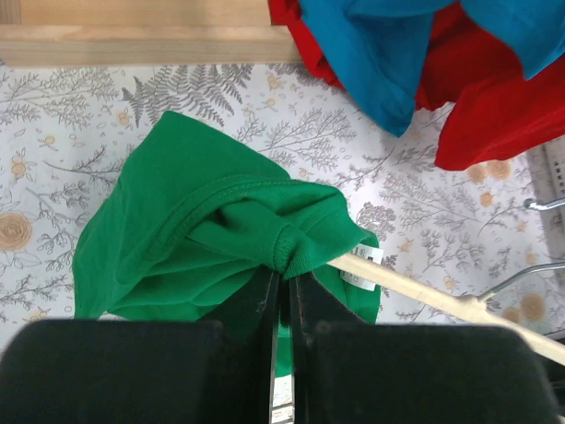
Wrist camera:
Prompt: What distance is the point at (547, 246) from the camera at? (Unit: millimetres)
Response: ~508mm

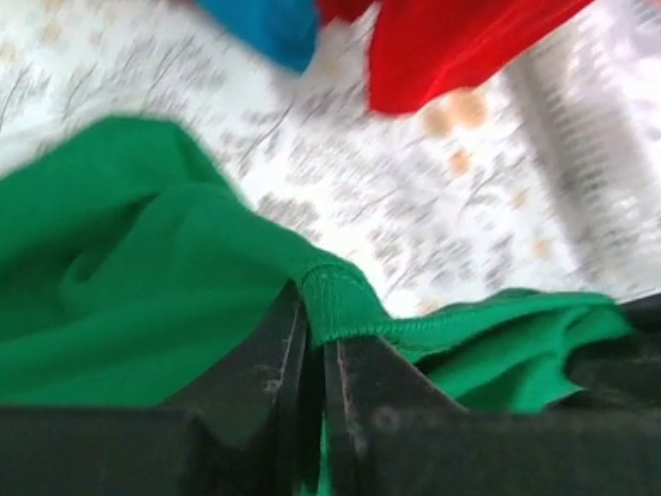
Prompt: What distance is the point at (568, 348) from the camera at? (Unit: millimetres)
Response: ~173mm

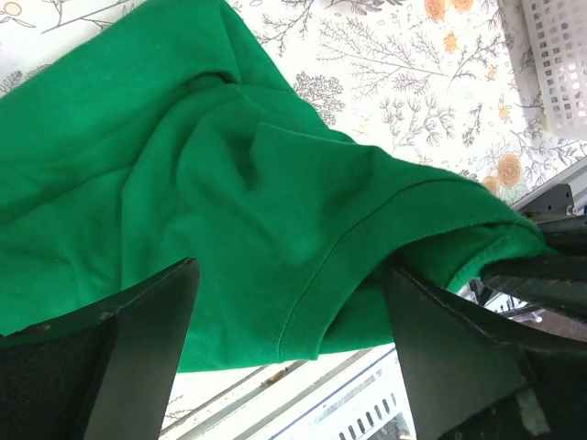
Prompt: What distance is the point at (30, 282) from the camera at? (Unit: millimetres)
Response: ~208mm

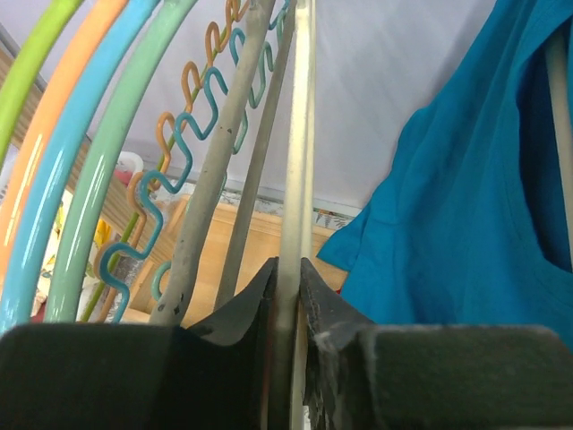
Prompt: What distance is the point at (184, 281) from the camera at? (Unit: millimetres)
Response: ~113mm

